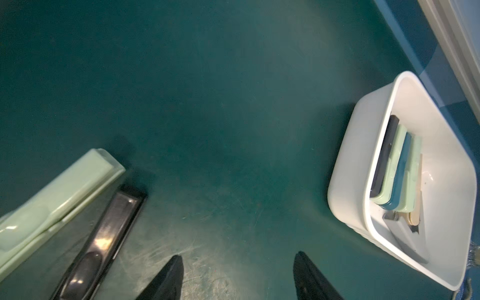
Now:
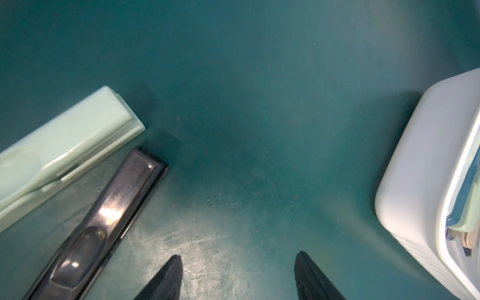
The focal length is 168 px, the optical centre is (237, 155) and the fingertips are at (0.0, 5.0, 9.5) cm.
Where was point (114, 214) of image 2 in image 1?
[106, 240]
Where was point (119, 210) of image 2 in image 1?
[110, 237]
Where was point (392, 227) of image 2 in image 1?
[341, 217]
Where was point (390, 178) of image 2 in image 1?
[335, 178]
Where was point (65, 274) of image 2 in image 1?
[72, 290]
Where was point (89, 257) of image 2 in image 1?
[90, 276]
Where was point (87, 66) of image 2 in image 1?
[76, 130]
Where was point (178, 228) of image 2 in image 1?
[161, 245]
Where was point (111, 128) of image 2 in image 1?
[99, 177]
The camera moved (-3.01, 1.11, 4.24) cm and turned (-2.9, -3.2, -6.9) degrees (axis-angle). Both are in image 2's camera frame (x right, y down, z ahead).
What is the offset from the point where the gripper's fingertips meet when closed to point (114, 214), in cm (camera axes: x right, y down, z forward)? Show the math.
Same point in image 1: (106, 240)
Lens distortion: small
Without the rotation = (106, 240) rotated by (2.9, 3.2, 6.9) degrees = (115, 212)
Parallax in y = 212 - 214 = -2 px, too small to triangulate
Depth ≈ 9.9 cm
Right of the camera ≈ -7.3 cm
Down from the camera ≈ 3.2 cm
From the fingertips = (right, down, depth) - fingertips = (-7.3, 3.2, 9.9) - (0.0, 5.0, 9.5) = (-7.3, -1.8, 0.4) cm
Between the fingers? no
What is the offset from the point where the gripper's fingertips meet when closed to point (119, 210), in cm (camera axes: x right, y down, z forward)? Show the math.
Same point in image 1: (110, 237)
Lens distortion: small
Without the rotation = (110, 237) rotated by (2.9, 3.2, 6.9) degrees = (119, 210)
Parallax in x = 119 - 119 = 0 px, too small to triangulate
Depth ≈ 10.0 cm
Right of the camera ≈ -7.1 cm
Down from the camera ≈ 3.1 cm
From the fingertips = (right, down, depth) - fingertips = (-7.1, 3.1, 10.0) - (0.0, 5.0, 9.5) = (-7.1, -1.9, 0.5) cm
Between the fingers? no
